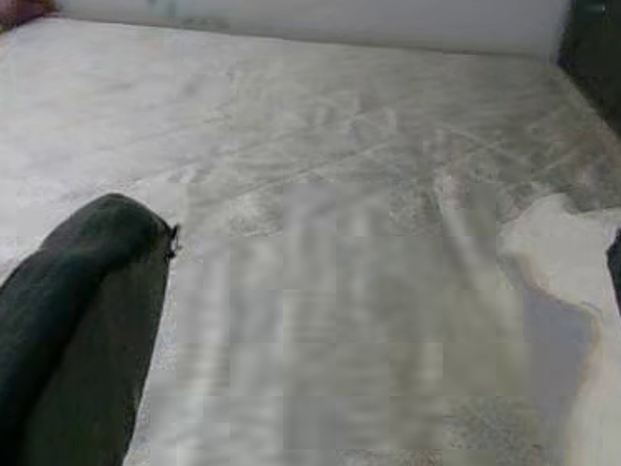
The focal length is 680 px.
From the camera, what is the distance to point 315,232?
31.97 inches

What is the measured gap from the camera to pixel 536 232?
684mm

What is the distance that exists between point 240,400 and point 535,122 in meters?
0.754

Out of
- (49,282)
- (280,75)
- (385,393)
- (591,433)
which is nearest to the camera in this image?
(49,282)

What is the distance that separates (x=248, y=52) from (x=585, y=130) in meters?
0.628

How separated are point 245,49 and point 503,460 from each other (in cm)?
95.9

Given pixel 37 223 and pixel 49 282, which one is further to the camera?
pixel 37 223

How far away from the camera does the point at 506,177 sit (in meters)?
0.957

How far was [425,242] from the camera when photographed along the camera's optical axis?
814mm

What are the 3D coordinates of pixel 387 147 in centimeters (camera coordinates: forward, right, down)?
(100.8, 11.5, -12.8)

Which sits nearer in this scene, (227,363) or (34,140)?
(227,363)

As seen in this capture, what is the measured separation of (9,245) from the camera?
2.470ft

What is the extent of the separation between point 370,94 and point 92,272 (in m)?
1.128

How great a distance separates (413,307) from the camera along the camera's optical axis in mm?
715

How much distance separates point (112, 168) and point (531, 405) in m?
0.594

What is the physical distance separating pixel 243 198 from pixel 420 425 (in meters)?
0.388

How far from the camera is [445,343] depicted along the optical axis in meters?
0.674

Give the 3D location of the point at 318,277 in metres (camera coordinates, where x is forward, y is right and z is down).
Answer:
(0.745, 0.010, 0.048)

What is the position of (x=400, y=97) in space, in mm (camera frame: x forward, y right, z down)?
(1163, 157, -235)

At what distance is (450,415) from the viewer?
60.1cm

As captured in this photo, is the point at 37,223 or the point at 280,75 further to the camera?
the point at 280,75

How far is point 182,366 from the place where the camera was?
62.3 cm

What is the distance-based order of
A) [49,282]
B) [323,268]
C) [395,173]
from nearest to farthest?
[49,282], [323,268], [395,173]
